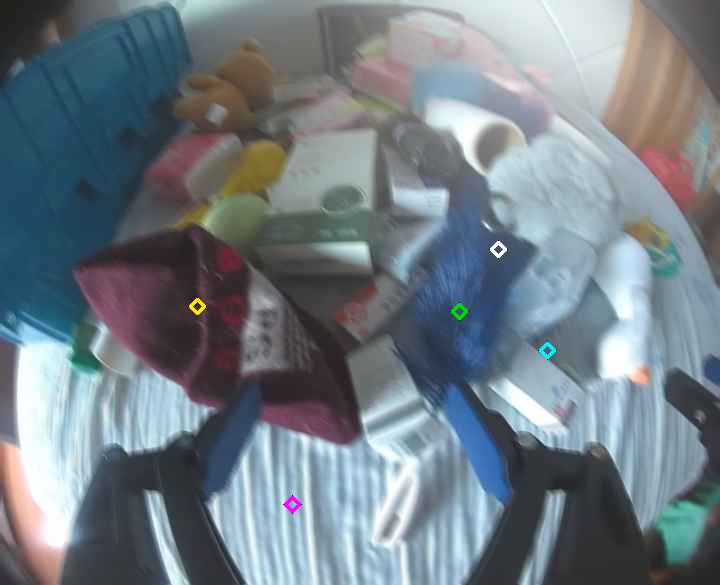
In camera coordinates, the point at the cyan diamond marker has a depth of 17.8cm.
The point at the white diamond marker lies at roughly 14.7cm from the camera.
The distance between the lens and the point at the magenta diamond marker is 14.4cm.
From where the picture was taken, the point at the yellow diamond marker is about 14.5cm away.
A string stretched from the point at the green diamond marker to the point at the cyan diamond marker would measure 10.7cm.
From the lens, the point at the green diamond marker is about 14.1cm away.
